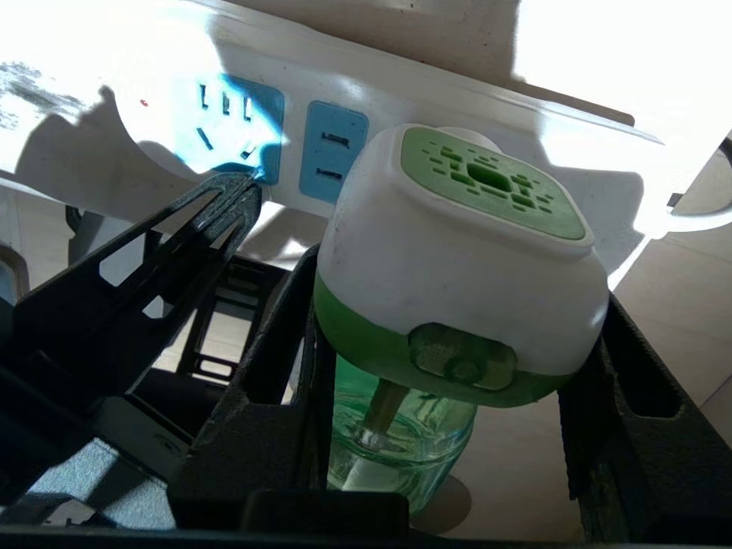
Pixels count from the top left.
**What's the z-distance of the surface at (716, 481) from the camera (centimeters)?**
Close to 6.8 centimeters.

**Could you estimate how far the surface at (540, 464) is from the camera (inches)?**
61.9 inches.

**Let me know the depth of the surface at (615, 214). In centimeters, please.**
Depth: 18.3 centimeters.

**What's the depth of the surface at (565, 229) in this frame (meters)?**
Its depth is about 0.090 meters.

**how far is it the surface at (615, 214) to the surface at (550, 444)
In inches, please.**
Somewhere around 59.4 inches.

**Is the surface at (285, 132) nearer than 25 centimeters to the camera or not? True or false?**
True.

